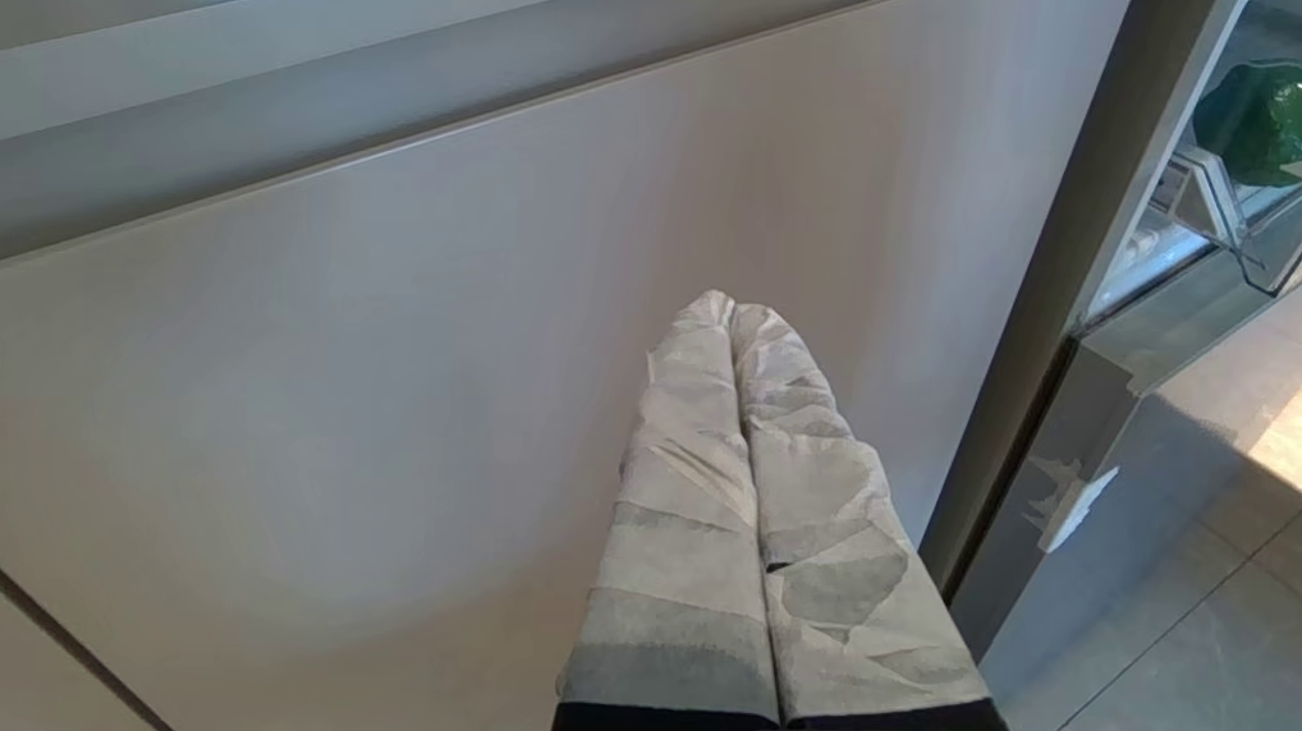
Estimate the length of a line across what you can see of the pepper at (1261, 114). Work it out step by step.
Real size ≈ 9.0 cm
Edges: (1261, 61), (1261, 187)
Size in the image = 187 - 61 = 126 px
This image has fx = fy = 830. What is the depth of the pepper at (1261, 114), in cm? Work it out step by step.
Depth = focal length * real size / size in the image = 830 * 9.0 / 126 = 59.3 cm
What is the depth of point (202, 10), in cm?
17.8
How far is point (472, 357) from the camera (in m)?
0.30
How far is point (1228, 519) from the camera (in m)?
1.42
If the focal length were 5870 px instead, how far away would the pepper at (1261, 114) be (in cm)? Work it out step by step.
Depth = focal length * real size / size in the image = 5870 * 9.0 / 126 = 419.3 cm
